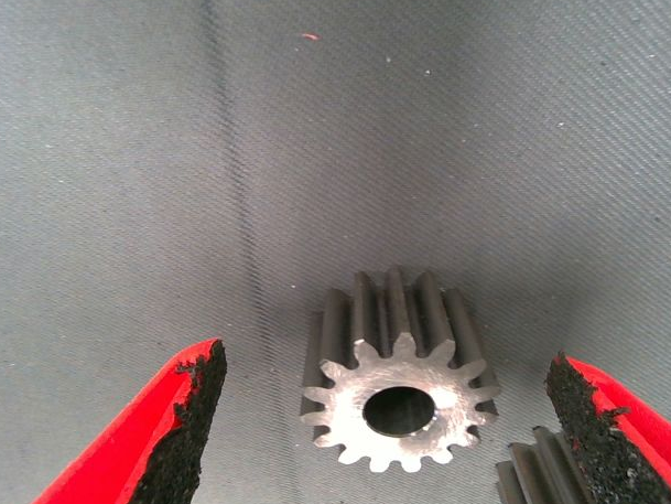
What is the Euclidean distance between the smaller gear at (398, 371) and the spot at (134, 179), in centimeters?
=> Approx. 6.4 cm
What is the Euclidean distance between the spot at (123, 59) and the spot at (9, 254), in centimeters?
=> Approx. 5.2 cm
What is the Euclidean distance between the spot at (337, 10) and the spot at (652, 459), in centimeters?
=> Approx. 8.8 cm
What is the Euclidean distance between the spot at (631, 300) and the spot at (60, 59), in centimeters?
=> Approx. 13.2 cm
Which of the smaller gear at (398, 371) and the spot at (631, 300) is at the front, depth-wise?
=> The smaller gear at (398, 371)
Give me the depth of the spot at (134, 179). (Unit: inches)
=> Approx. 3.4 in
